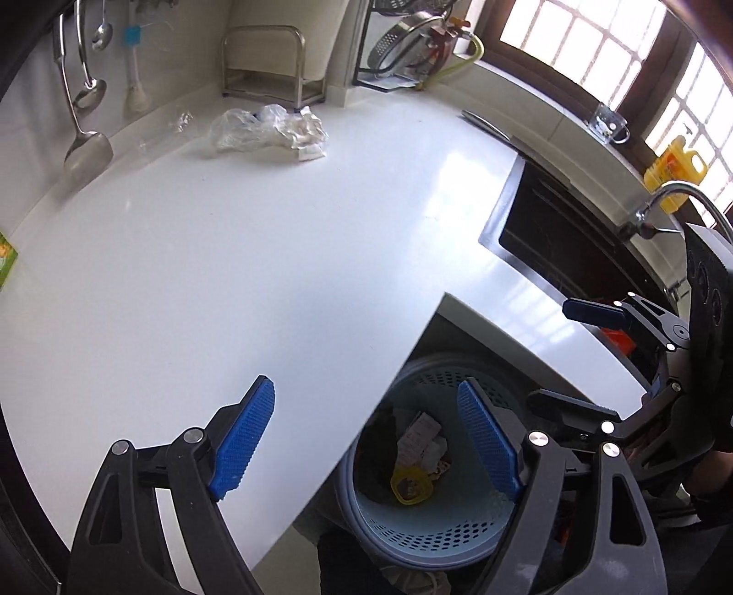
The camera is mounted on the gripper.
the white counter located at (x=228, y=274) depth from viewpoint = 9.3 inches
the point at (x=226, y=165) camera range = 12.1 inches
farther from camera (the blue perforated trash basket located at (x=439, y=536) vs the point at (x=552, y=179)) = The point at (x=552, y=179)
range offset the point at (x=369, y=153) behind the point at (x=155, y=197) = 4.0 inches
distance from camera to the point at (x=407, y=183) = 13.5 inches
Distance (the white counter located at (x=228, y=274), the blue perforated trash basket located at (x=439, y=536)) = 16.1 inches
